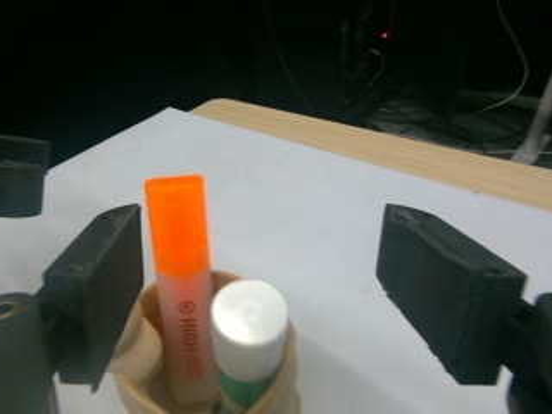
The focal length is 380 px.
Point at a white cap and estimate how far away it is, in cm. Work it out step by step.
Position in the image: (249, 314)
Edges: (249, 280), (249, 380)
Apparent size = 380 - 280 = 100 px
True size ≈ 3.3 cm
Depth = focal length * true size / apparent size = 380 * 3.3 / 100 = 12.5 cm
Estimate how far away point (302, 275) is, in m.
0.265
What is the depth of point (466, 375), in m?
0.072
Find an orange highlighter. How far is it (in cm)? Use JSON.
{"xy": [175, 194], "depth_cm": 14.7}
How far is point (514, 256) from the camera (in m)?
0.250
